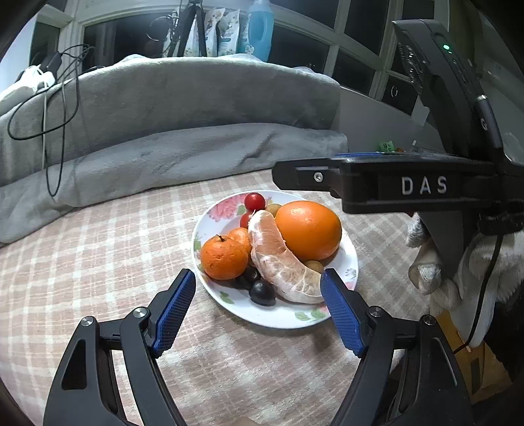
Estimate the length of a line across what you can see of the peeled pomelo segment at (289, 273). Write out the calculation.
Actual size ~ 9.4 cm
Edge pixels: (248, 222), (313, 303)
Apparent size = sqrt((313 - 248)**2 + (303 - 222)**2) = 104 px
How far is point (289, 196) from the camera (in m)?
0.268
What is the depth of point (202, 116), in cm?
30.1
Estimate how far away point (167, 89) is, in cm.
23.9
